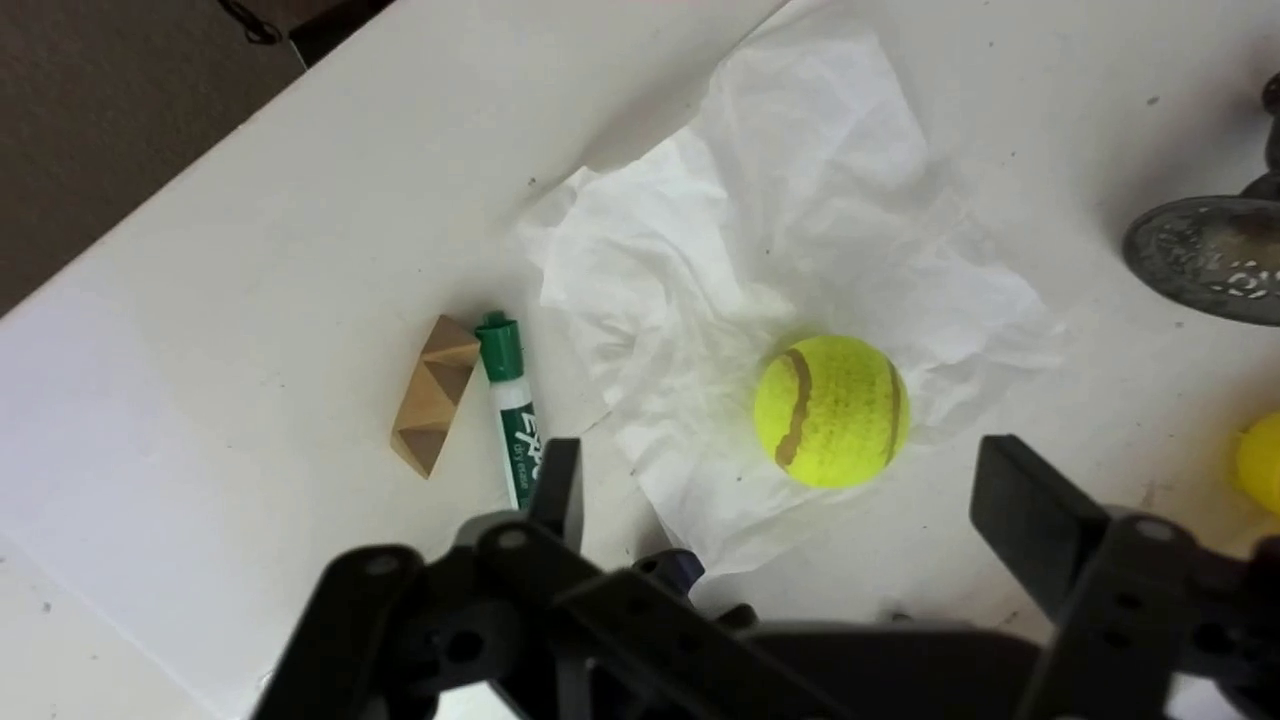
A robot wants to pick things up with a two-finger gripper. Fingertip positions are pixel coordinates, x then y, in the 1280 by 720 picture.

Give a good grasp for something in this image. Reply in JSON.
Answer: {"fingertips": [[759, 481], [893, 329]]}

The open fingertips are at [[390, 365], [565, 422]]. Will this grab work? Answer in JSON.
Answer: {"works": true}

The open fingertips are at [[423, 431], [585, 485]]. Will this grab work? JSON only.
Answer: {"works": false, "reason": "finger_hits_object"}

